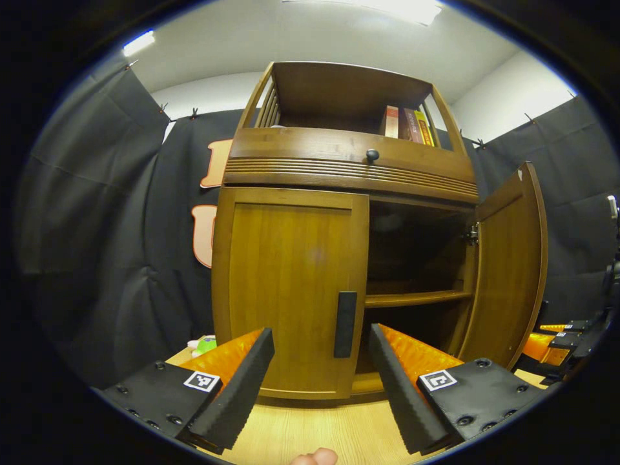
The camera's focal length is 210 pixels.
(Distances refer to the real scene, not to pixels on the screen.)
Measure how far the point at (x=319, y=196) and the point at (x=378, y=258) are from each other. Say it as you would aloud. seventeen inches
At what distance from the camera does the point at (x=254, y=268) appear? Say it as you would aloud. fourteen inches
camera to the point at (x=294, y=300) distance pls
Say it as you would aloud. fourteen inches
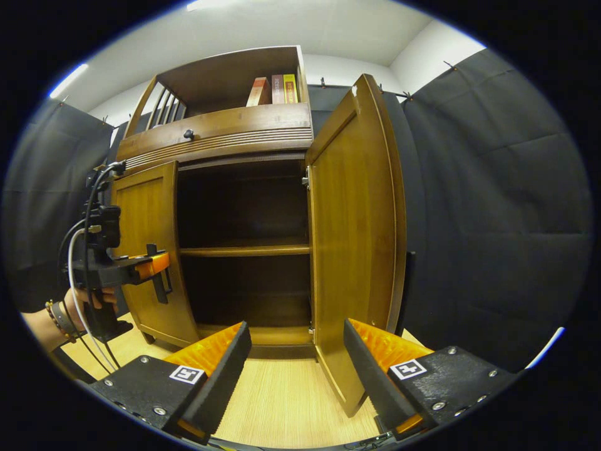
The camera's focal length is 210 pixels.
Measure how far the point at (x=258, y=269) and the point at (x=375, y=296) are from each other. Say it as you would aloud. twenty-eight inches
At what distance from the camera does the point at (x=275, y=192) appear? Say it as you would aloud. thirty inches
camera to the point at (x=375, y=296) distance pls
Say it as you would aloud. six inches
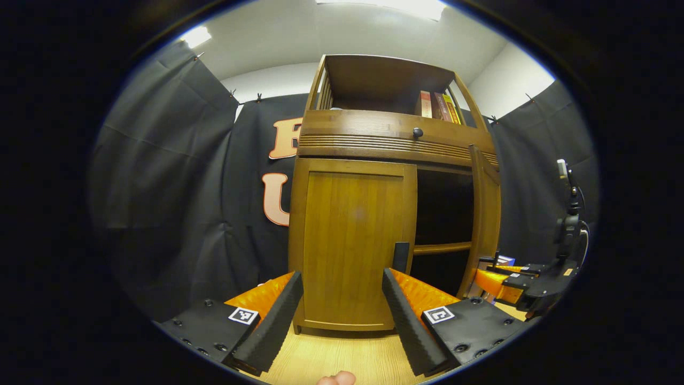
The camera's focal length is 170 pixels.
Measure how far the point at (x=339, y=65) and the point at (x=359, y=295) are from each other. Say it as you would aloud. thirty-eight inches
At what distance from the camera does the point at (x=216, y=261) appear? Say it as you would aloud. twenty-seven inches
camera to the point at (x=339, y=65) distance pls
Say it as you would aloud. twenty-two inches
